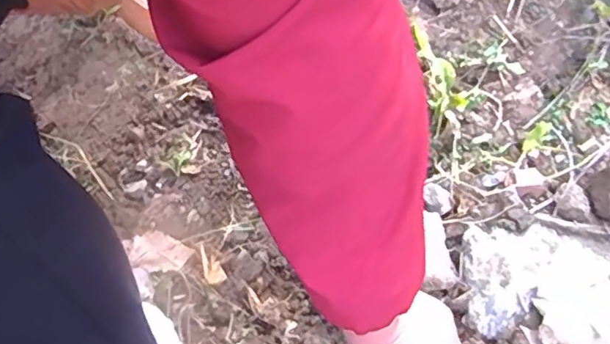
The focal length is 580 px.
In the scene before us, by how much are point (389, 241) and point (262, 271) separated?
0.911 feet

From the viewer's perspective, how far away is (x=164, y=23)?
0.870ft

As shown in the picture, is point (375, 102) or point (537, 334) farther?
point (537, 334)

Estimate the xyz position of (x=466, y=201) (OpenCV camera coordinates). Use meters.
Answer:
(0.168, 0.031, 0.604)

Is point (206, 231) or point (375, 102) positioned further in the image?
point (206, 231)

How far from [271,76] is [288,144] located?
0.137ft

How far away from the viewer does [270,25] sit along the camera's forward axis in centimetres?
22.6

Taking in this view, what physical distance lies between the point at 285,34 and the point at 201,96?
0.467 m

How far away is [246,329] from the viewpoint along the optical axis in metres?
0.564

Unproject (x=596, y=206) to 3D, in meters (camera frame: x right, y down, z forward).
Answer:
(0.299, 0.036, 0.592)

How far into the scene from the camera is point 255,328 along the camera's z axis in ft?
1.853

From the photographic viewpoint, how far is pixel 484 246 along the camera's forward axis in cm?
58.1

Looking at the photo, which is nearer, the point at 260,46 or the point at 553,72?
the point at 260,46

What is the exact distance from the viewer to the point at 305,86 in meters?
0.248

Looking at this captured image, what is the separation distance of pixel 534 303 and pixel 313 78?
1.362 feet

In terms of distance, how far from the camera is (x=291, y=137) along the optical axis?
26.9cm

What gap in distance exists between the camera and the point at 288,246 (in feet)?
1.147

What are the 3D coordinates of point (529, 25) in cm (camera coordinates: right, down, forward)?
(26.8, -17.5, 70.3)

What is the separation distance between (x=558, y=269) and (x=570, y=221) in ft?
0.178

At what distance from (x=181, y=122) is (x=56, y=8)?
18.1 centimetres

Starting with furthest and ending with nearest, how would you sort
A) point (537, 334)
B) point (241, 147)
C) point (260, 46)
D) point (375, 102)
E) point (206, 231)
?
point (206, 231), point (537, 334), point (241, 147), point (375, 102), point (260, 46)

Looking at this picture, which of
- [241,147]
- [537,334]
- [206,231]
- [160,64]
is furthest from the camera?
[160,64]

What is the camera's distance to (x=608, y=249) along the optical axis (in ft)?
1.896
